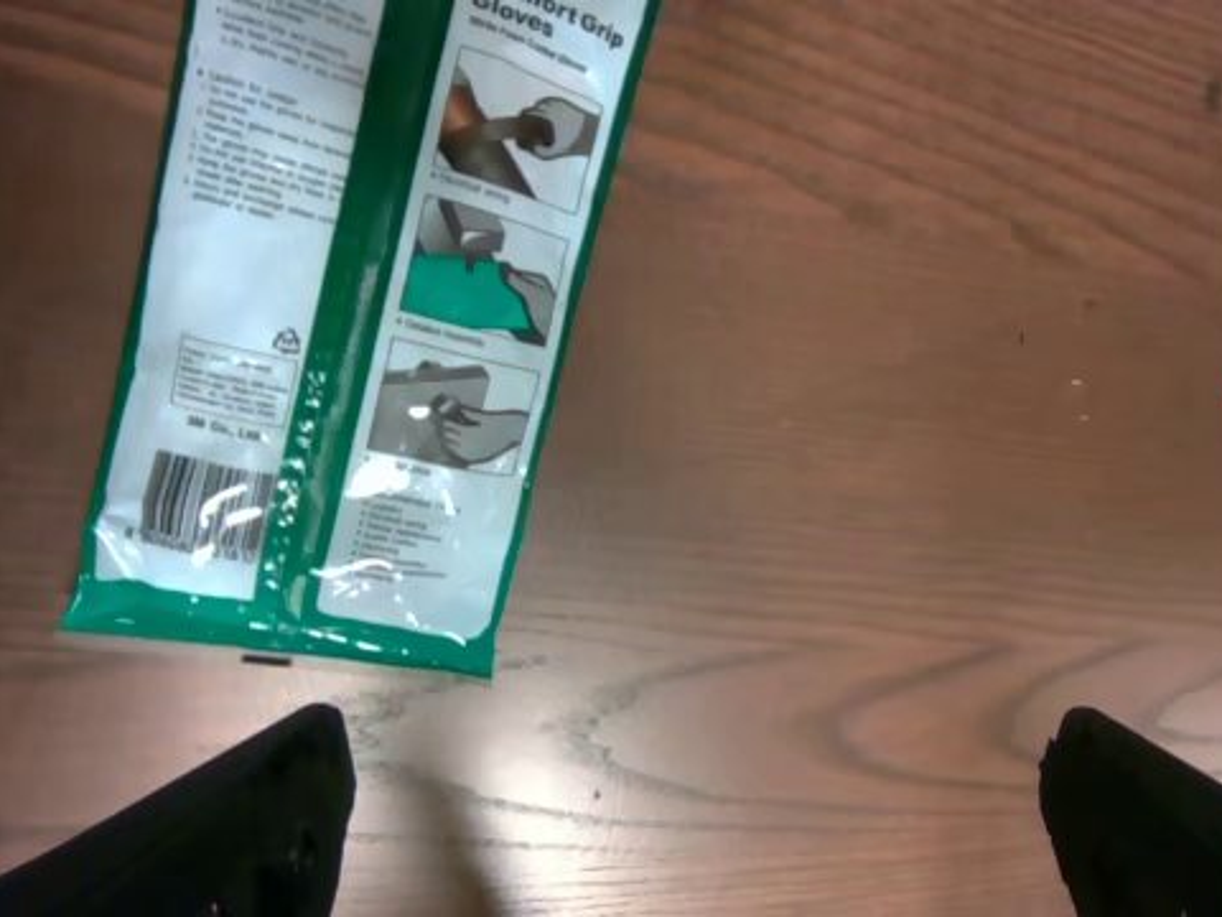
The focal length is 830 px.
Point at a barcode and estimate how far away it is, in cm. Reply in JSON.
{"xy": [207, 497], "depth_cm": 26.6}
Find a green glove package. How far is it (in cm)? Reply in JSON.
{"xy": [393, 141], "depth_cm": 26.2}
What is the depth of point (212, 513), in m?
0.27
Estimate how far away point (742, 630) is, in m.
0.35
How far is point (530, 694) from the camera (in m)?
0.33
